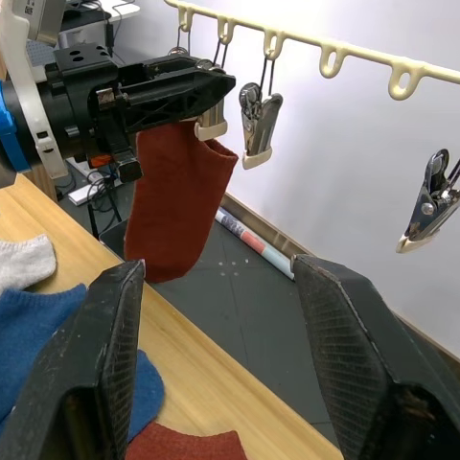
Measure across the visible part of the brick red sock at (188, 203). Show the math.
Actual size ≈ 8.3 cm
Endpoints: (134, 198), (218, 207)
Apparent size = √((218 − 134)² + (207 − 198)²) = 84 px
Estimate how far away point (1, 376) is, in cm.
30.3
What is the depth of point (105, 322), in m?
0.070
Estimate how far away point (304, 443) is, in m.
0.295
